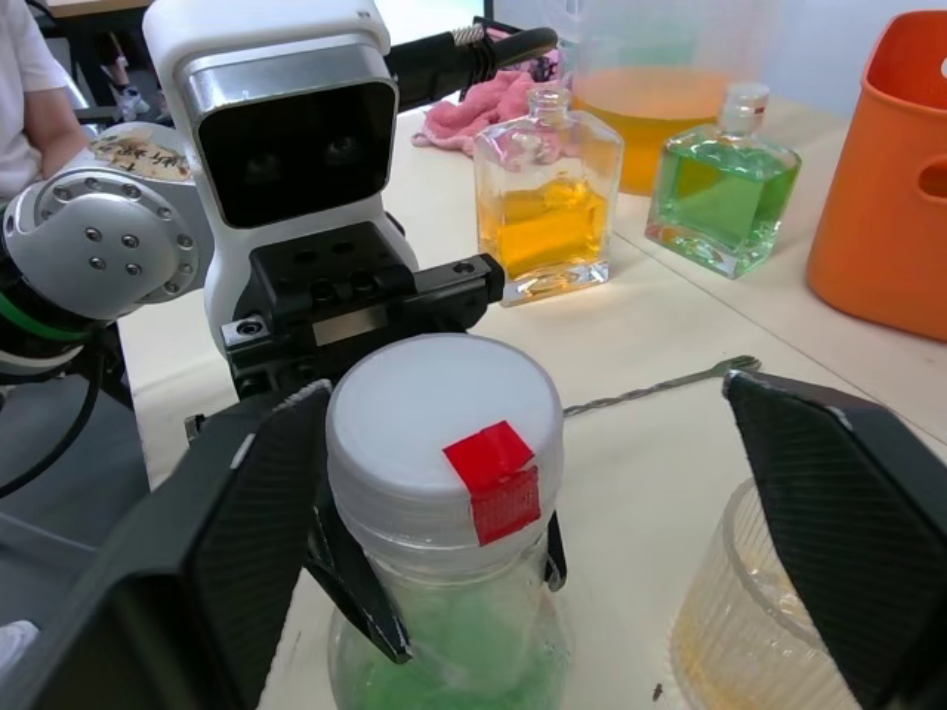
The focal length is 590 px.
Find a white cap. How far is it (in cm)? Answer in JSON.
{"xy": [425, 392], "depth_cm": 9.6}
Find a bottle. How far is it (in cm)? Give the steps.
Position in the image: (725, 181)
Opposite edges: (697, 261), (756, 84)
Size in pixels = √((756 − 697)² + (261 − 84)²) = 187 px
True size ≈ 13.0 cm
Depth = focal length × true size / size in pixels = 590 × 13.0 / 187 = 41.0 cm
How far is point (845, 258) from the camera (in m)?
0.39
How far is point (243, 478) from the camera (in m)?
0.07
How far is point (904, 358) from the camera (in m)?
0.37
